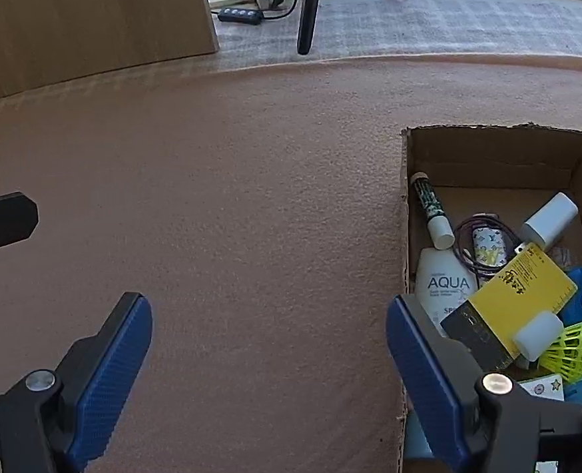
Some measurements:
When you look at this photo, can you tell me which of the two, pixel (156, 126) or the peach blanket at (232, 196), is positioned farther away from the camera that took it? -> Pixel (156, 126).
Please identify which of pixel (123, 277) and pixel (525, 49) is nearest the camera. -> Pixel (123, 277).
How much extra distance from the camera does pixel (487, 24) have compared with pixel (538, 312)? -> 8.4 inches.
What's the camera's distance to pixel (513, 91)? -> 14.4 inches.
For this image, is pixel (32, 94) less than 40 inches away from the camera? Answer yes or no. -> Yes.
